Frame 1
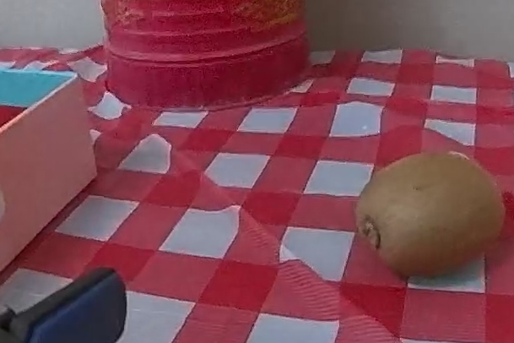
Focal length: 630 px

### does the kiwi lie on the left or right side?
right

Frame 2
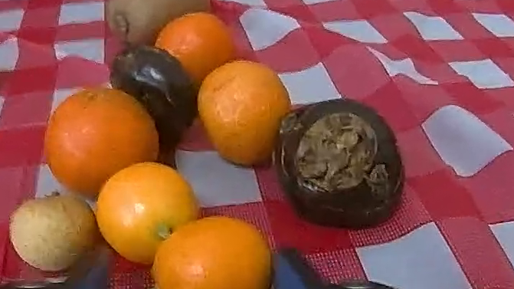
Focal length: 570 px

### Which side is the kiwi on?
left

